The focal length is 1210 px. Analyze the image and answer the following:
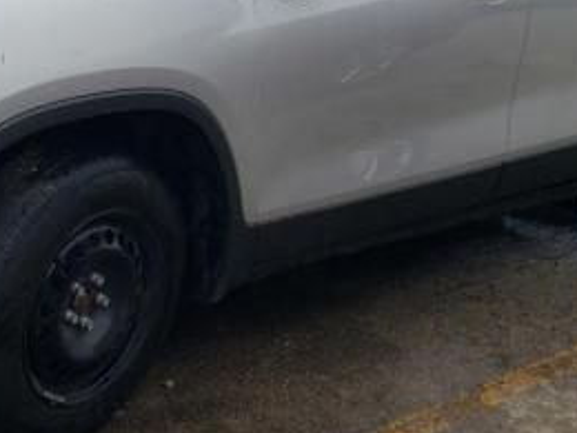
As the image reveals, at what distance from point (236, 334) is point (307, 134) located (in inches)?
34.2

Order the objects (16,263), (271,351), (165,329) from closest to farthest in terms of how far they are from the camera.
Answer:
(16,263) < (165,329) < (271,351)

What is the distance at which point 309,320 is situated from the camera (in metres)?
3.94

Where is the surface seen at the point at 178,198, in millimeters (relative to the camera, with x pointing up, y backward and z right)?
(45, -3117, -283)

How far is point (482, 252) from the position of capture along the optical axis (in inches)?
189

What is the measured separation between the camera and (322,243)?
11.2ft

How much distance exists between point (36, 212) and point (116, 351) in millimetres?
541

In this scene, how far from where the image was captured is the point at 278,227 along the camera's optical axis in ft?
10.6

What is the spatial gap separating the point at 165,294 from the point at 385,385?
0.81 meters

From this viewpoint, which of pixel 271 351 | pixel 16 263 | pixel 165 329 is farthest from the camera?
pixel 271 351

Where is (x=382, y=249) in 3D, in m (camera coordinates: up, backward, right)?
(-0.12, -4.64, 0.35)

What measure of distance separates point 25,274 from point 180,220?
568 millimetres

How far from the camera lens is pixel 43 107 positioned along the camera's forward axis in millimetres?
2538

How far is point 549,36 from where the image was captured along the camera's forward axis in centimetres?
388

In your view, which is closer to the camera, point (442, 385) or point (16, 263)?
point (16, 263)

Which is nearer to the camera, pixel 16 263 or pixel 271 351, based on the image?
pixel 16 263

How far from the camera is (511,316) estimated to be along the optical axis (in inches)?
164

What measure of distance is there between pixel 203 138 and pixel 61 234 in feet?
1.58

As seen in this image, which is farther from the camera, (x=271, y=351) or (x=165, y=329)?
(x=271, y=351)

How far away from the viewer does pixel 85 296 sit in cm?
285

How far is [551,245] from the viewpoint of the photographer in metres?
4.96

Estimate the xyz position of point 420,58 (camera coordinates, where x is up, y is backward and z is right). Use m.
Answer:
(0.44, -3.41, 0.37)

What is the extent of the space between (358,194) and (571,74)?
1033 mm
